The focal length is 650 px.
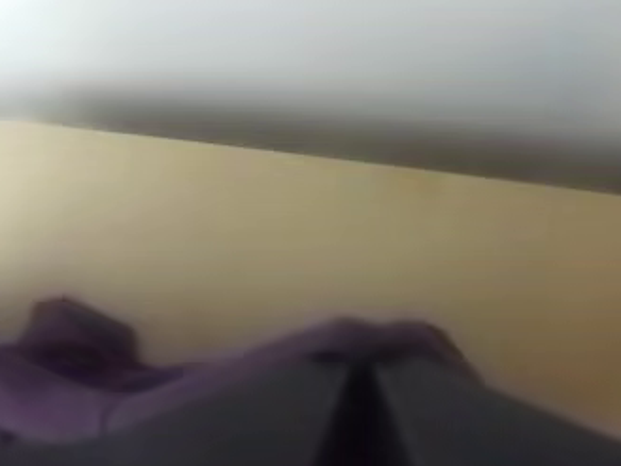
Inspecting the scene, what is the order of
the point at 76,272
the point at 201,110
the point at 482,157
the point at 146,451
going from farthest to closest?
the point at 201,110, the point at 482,157, the point at 76,272, the point at 146,451

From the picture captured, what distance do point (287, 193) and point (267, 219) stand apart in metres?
0.026

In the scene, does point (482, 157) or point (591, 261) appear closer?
point (591, 261)

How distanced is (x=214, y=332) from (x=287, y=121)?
30.0 cm

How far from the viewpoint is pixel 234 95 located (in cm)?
66.8

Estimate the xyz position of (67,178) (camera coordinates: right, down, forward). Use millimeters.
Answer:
(-230, -49, 581)

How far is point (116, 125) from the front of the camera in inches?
33.29

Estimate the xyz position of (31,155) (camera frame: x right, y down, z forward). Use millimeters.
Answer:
(-290, -76, 625)

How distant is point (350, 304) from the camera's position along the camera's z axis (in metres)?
0.410

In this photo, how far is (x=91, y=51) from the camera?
72.1 centimetres

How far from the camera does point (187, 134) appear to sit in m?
0.784

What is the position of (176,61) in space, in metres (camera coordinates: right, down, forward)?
(-0.144, -0.179, 0.660)

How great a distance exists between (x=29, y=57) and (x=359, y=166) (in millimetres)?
571

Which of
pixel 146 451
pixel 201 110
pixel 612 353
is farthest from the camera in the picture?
pixel 201 110

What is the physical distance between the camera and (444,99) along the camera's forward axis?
0.538 meters

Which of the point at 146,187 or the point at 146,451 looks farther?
the point at 146,187

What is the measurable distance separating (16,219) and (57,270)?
10.0cm

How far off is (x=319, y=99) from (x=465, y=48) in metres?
0.174

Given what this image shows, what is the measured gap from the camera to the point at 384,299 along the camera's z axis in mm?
404

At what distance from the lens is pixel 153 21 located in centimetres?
61.9

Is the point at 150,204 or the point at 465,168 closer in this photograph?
the point at 150,204

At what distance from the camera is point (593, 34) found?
0.413 m

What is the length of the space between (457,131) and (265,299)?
0.815ft
